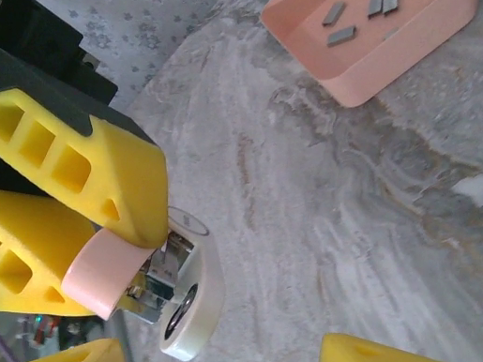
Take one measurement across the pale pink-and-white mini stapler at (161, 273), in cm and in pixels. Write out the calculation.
Physical size ~ 4.2 cm
Opposite edges: (93, 236), (221, 307)
Size in the image = sqrt((221 - 93)**2 + (307 - 236)**2) = 146 px
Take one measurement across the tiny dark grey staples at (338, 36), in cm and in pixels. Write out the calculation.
Physical size ~ 2.8 cm
Opposite edges: (326, 41), (355, 31)
Size in the image = sqrt((355 - 326)**2 + (41 - 31)**2) = 31 px
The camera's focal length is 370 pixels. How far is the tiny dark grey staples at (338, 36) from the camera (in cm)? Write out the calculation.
Distance = focal length * physical size / size in the image = 370 * 2.8 / 31 = 33.4 cm
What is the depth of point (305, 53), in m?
0.382
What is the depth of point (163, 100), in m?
0.560
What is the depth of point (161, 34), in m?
0.654
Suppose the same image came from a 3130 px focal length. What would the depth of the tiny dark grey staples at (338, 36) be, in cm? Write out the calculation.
Distance = focal length * physical size / size in the image = 3130 * 2.8 / 31 = 282.7 cm
